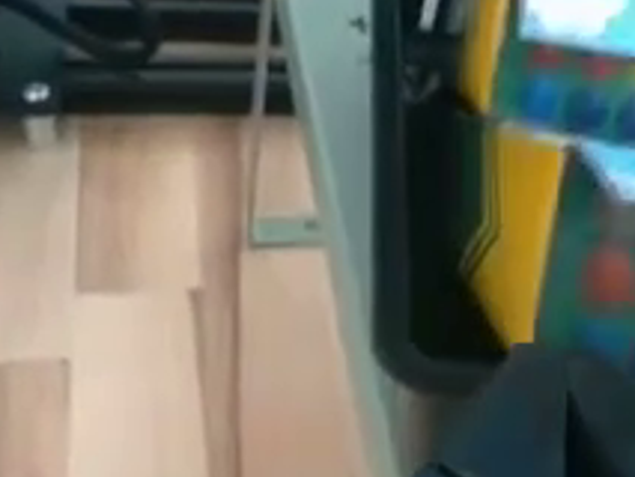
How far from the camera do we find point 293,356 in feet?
1.208

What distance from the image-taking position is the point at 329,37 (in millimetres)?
250

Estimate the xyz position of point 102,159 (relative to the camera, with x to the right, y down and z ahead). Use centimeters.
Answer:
(-8.9, -3.4, 43.0)

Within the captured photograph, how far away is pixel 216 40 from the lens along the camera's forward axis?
47.3 cm

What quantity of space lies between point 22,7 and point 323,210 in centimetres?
26.2

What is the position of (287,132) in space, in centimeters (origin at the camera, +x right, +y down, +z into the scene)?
(-1.2, -4.9, 45.3)

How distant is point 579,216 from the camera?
0.110m

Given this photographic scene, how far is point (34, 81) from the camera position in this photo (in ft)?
1.378

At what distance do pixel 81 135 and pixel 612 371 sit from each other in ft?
1.223

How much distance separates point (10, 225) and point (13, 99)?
2.07 inches

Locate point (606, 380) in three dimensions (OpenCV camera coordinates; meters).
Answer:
(0.028, 0.014, 0.091)

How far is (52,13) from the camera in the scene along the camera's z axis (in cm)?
43.3

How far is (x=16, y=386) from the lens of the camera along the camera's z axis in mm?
350

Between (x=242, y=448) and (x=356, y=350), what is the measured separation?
0.160 metres

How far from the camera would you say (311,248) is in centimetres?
40.7

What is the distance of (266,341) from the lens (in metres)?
0.373

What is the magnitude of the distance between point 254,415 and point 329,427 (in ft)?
0.087

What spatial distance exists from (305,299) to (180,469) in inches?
3.39

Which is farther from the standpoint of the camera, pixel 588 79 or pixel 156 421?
pixel 156 421
